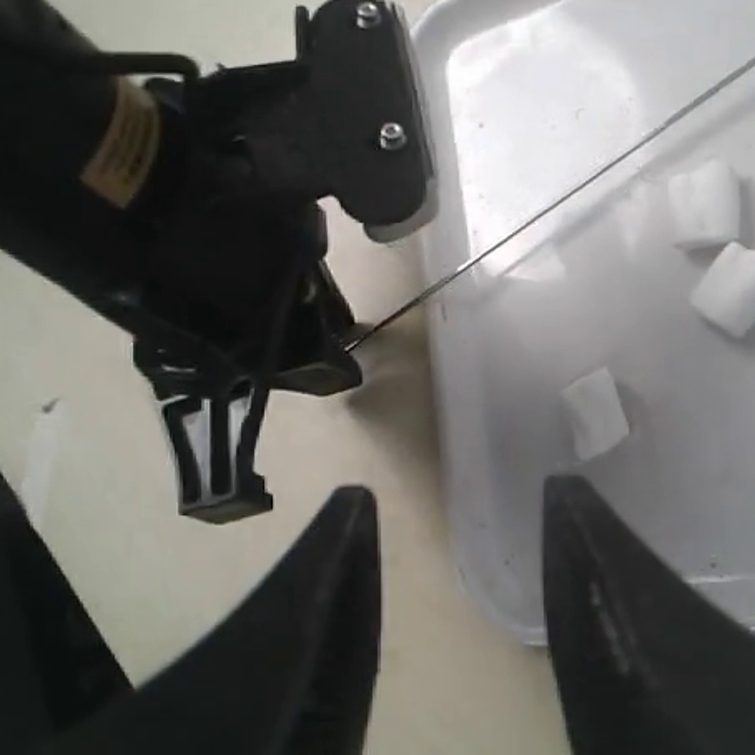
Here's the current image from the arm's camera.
[request] How far in front of the tool tip does the tray at column 441, row 375 sit along the approach axis, ignoring sideways offset in cm? Leave out the unit.
[reply] 18.9
[request] left/right distance from the fingertips to the tray at column 441, row 375
Answer in cm.
[reply] 0.3 to the left
